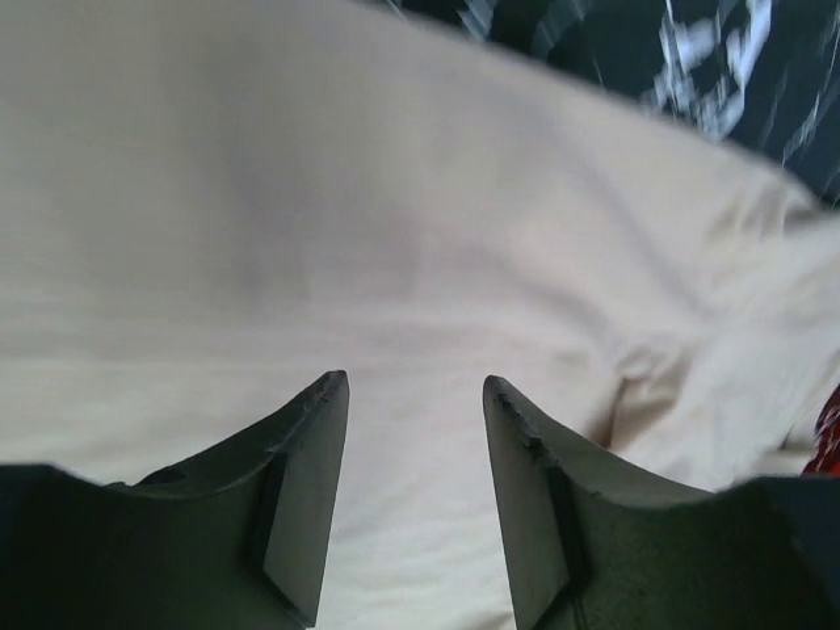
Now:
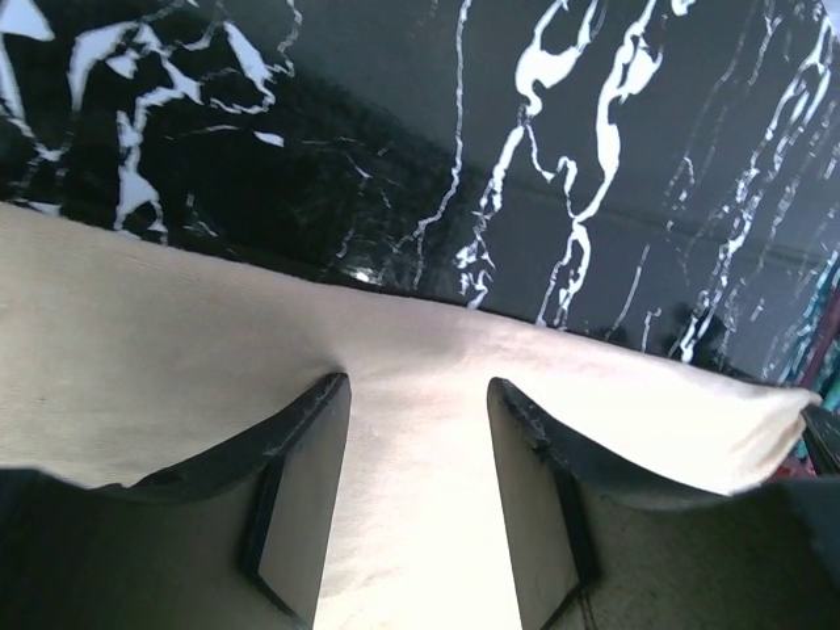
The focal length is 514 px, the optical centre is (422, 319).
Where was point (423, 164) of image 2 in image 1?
out of view
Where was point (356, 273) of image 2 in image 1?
out of view
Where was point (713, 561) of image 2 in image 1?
on the gripper
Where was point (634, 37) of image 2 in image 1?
out of view
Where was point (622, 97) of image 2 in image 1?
out of view
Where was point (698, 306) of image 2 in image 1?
out of view
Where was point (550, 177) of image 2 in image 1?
out of view
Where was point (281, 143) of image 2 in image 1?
out of view
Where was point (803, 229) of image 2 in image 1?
out of view
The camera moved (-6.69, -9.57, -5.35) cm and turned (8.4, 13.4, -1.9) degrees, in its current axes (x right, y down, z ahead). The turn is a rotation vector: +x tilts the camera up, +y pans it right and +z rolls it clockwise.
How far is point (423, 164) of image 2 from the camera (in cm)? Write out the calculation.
In image 1: out of view, so can't triangulate
Depth by eye ≈ 14.2 cm
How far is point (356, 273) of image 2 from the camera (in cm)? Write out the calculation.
In image 1: out of view, so can't triangulate
Depth by eye ≈ 14.3 cm
